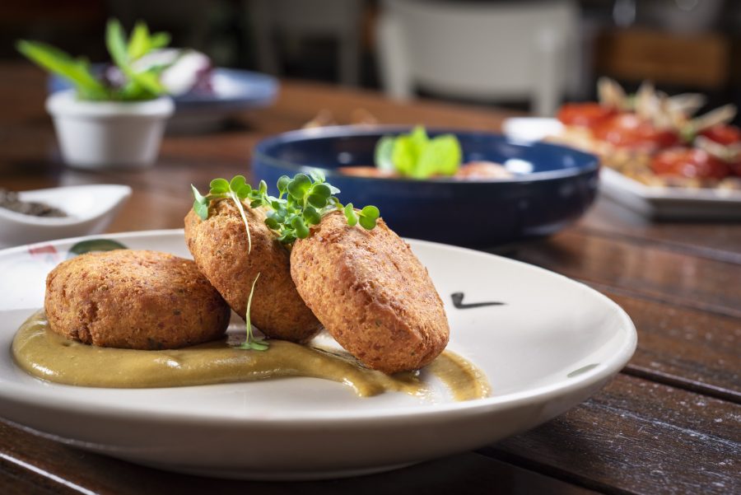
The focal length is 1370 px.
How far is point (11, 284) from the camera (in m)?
0.55
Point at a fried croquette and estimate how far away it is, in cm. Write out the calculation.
Pixel: (134, 301)
Edge pixels: (47, 292), (228, 309)
Size in pixels = sqrt((228 - 47)**2 + (309 - 292)**2) = 182 px
Actual size ~ 7.0 cm
Depth = focal length * actual size / size in pixels = 1370 * 7.0 / 182 = 52.7 cm
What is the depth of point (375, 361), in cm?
50.6
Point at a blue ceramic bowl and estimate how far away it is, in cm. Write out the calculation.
Pixel: (447, 200)
Edge pixels: (254, 161), (593, 200)
Size in pixels = sqrt((593 - 254)**2 + (200 - 161)**2) = 341 px
Actual size ~ 17.4 cm
Depth = focal length * actual size / size in pixels = 1370 * 17.4 / 341 = 69.9 cm
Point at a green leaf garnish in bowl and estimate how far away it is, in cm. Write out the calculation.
Pixel: (419, 154)
Edge pixels: (375, 153), (462, 156)
Size in pixels = sqrt((462 - 375)**2 + (156 - 153)**2) = 87 px
Actual size ~ 4.7 cm
Depth = focal length * actual size / size in pixels = 1370 * 4.7 / 87 = 74.0 cm
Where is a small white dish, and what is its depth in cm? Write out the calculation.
Pixel: (109, 129)
Edge pixels: (54, 126), (161, 133)
Size in pixels = sqrt((161 - 54)**2 + (133 - 126)**2) = 107 px
Actual size ~ 7.0 cm
Depth = focal length * actual size / size in pixels = 1370 * 7.0 / 107 = 89.6 cm
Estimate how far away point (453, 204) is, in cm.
68.4
